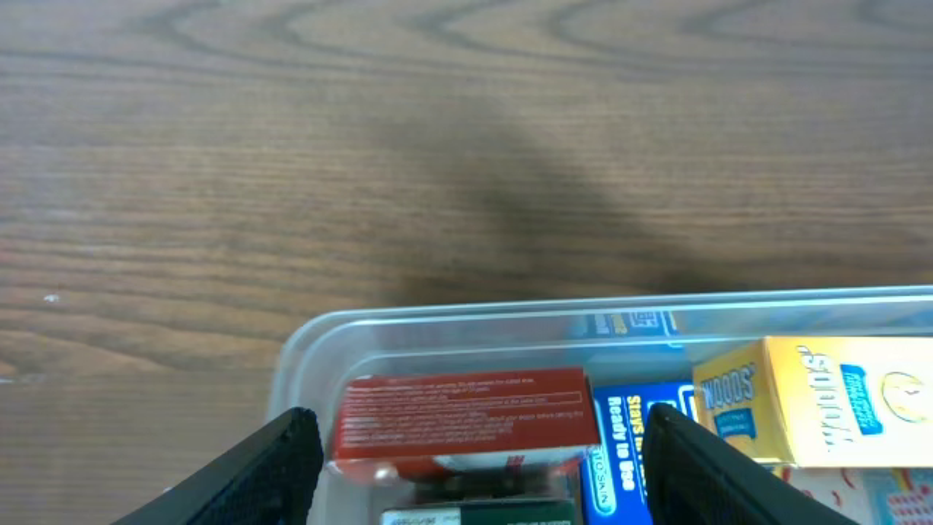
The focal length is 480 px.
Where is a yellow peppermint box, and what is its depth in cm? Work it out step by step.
Location: (818, 401)
Endpoints: (813, 337), (813, 465)
Span in pixels = 465 - 337 = 128 px
Physical span ≈ 4.1 cm
Distance from the camera = focal length * physical span / span in pixels = 480 * 4.1 / 128 = 15.4 cm
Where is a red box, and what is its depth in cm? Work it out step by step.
Location: (429, 425)
Endpoints: (335, 431), (593, 419)
Span in pixels = sqrt((593 - 335)^2 + (431 - 419)^2) = 258 px
Physical span ≈ 8.4 cm
Distance from the camera = focal length * physical span / span in pixels = 480 * 8.4 / 258 = 15.6 cm
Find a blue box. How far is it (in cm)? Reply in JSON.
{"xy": [614, 495], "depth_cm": 18.7}
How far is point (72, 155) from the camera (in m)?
0.29
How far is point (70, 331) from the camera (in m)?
0.24
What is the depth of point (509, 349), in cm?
16.9
